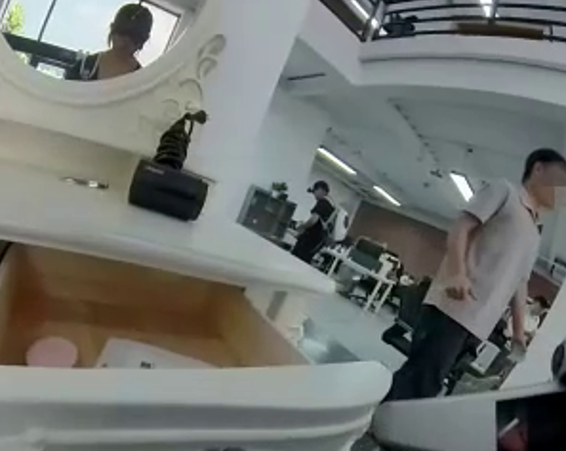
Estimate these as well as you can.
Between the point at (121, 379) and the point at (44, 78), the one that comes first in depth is the point at (121, 379).
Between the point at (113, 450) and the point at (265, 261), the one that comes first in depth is the point at (113, 450).
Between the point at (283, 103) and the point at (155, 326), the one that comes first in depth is the point at (155, 326).
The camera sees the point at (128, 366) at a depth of 24 cm.
